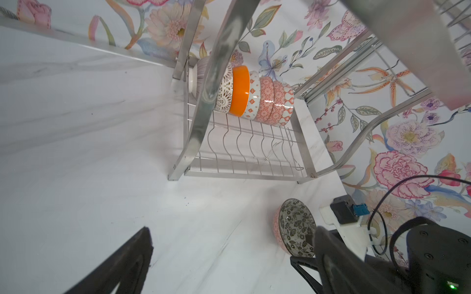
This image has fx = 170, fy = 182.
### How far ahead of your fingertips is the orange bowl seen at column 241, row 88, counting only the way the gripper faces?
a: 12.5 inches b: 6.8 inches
a: 12.5 inches

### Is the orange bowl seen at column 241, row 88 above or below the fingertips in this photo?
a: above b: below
a: above

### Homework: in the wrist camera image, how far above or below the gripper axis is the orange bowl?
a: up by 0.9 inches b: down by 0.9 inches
a: up by 0.9 inches

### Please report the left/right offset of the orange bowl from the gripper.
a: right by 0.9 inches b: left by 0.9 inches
a: right by 0.9 inches

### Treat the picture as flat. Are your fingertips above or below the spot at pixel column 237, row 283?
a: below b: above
b: above

